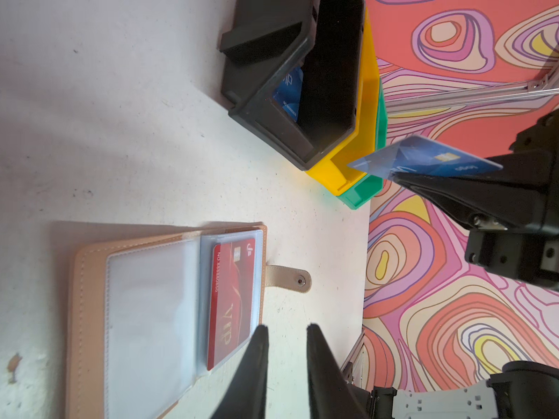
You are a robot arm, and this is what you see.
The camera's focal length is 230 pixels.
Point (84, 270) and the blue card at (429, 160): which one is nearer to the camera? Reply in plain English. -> For point (84, 270) versus the blue card at (429, 160), closer to the camera is point (84, 270).
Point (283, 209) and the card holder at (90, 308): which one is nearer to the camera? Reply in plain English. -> For point (283, 209) versus the card holder at (90, 308), closer to the camera is the card holder at (90, 308).
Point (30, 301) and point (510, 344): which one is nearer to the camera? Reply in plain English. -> For point (30, 301) versus point (510, 344), closer to the camera is point (30, 301).
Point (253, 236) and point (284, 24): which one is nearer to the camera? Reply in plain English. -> For point (253, 236) versus point (284, 24), closer to the camera is point (284, 24).
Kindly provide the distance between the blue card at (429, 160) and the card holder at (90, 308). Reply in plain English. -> The segment joining the blue card at (429, 160) and the card holder at (90, 308) has a length of 194 mm.
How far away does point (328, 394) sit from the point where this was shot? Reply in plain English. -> Point (328, 394) appears at a camera distance of 62 mm.
